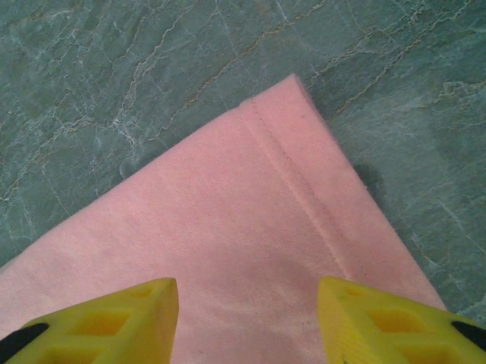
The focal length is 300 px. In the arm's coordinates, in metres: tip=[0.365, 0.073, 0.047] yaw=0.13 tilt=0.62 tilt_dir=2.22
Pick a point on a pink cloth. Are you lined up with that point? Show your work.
Pink cloth: at (255, 208)
Where the gripper would land if it went straight down: (269, 272)
Error right in the picture ≈ -0.004 m
Error up in the picture ≈ 0.026 m
Picture right, in the arm's axes = (cos(yaw), sin(yaw)) = (cos(0.13), sin(0.13)) = (0.992, 0.130)
Picture up, in the arm's axes = (-sin(yaw), cos(yaw)) = (-0.130, 0.992)
Move = error right × picture right + error up × picture up = -0.004 × (0.992, 0.130) + 0.026 × (-0.130, 0.992) = (-0.007, 0.025) m
Goal = tip + move = (0.365, 0.073) + (-0.007, 0.025) = (0.358, 0.098) m
Distance to move = √((-0.007)² + 0.025²) = 0.026 m
Lined up (within 0.02 m)? 0.026 ≥ 0.02, so no
